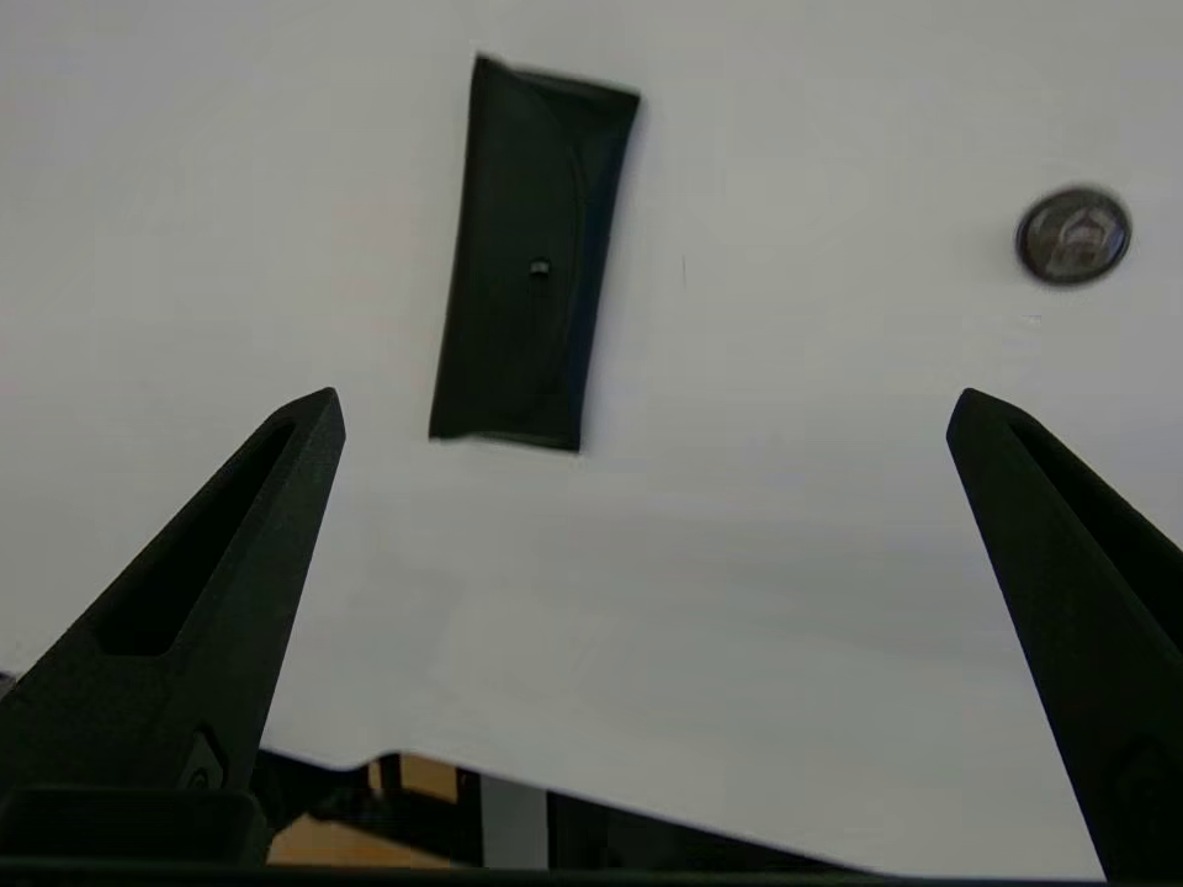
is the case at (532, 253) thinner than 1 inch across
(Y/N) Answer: N.
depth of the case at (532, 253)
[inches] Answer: Roughly 13.8 inches.
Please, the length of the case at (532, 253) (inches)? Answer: Roughly 6.5 inches.
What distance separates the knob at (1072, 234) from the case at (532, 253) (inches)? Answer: Roughly 8.3 inches.
